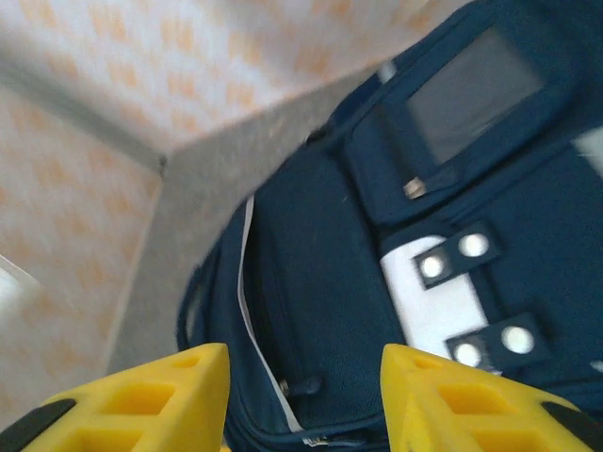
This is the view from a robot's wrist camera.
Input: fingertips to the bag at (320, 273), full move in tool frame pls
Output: right 1.3 cm, down 10.5 cm and forward 19.7 cm
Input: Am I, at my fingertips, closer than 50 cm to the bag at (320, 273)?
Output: yes
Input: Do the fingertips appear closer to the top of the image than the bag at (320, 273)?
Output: no
